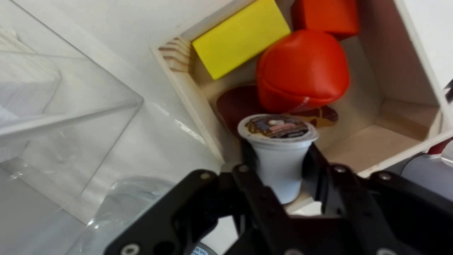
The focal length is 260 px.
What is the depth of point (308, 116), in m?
0.186
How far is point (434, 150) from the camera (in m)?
0.356
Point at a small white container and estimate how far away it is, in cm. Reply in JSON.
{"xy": [280, 135], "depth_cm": 14.5}
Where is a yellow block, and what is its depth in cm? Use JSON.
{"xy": [253, 28], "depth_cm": 16.7}
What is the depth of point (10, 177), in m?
0.234
